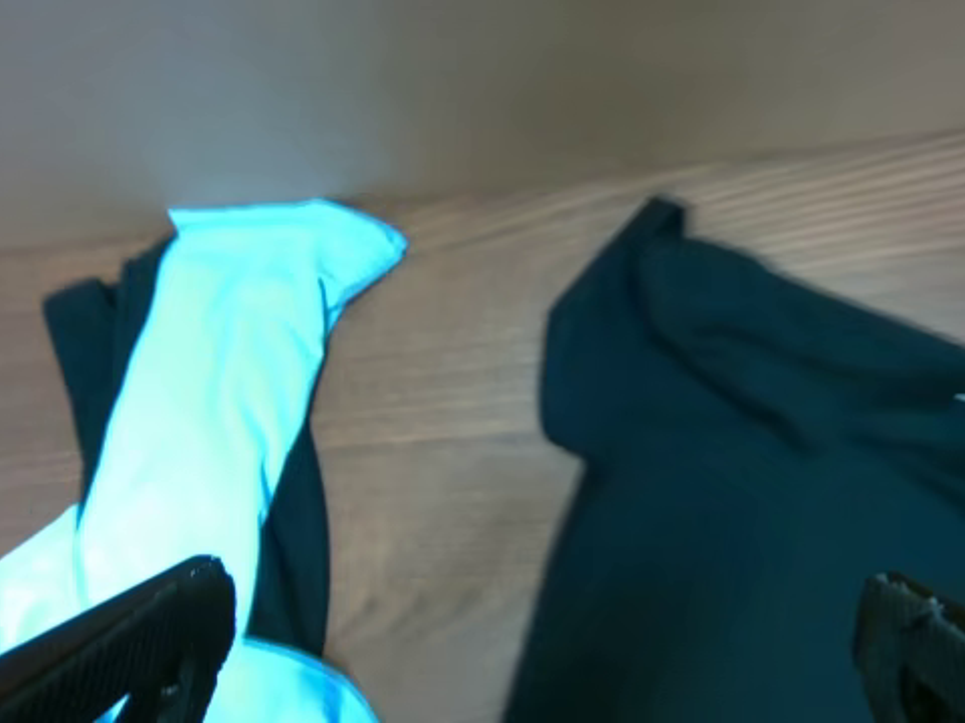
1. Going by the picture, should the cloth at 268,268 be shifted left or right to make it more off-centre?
left
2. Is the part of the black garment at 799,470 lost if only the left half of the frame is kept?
yes
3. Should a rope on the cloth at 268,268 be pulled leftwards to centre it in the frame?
no
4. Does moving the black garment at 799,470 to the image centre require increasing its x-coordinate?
no
